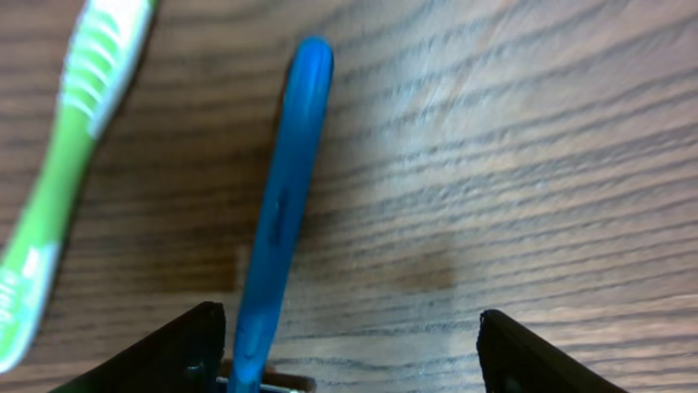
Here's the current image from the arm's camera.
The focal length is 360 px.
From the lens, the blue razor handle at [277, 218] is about 93 millimeters away.
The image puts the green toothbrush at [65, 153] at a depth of 94 millimeters.
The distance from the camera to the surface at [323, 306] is 114 millimeters.
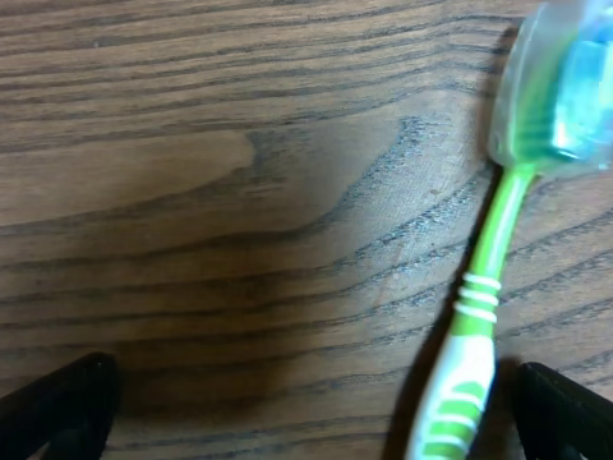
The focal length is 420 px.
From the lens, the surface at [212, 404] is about 102 millimeters away.
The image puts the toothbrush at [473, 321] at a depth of 96 millimeters.
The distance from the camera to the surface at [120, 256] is 103 millimeters.
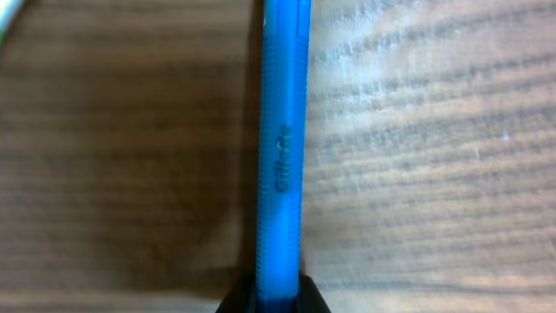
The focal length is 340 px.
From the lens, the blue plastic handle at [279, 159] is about 71 millimeters away.
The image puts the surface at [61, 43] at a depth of 84 millimeters.
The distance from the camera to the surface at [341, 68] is 90 millimeters.
